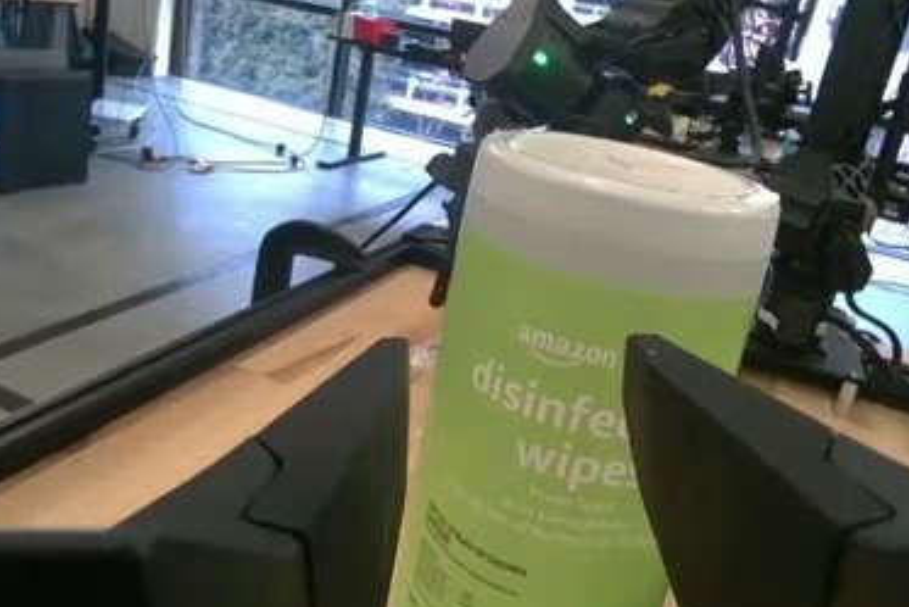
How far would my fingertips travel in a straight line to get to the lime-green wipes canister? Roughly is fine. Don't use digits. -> Thirteen centimetres.
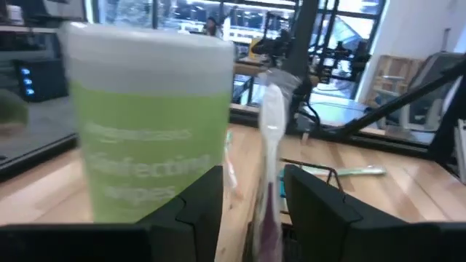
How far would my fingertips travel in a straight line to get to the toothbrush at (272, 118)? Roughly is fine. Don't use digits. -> Four centimetres.
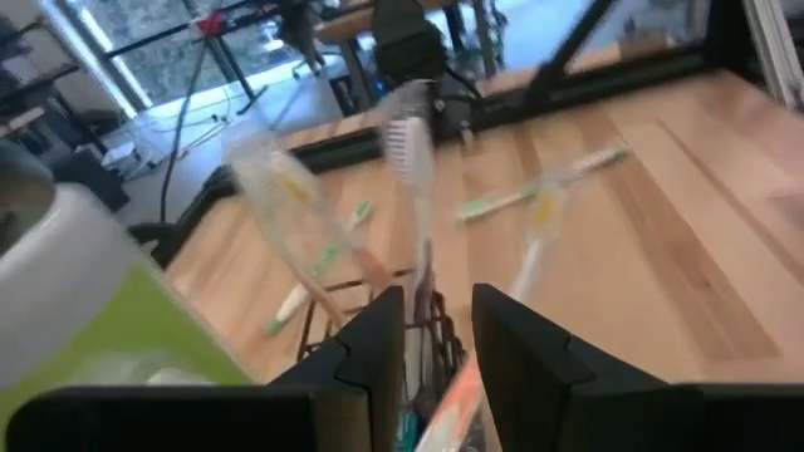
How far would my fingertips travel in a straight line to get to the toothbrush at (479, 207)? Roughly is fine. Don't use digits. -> Thirty-two centimetres.
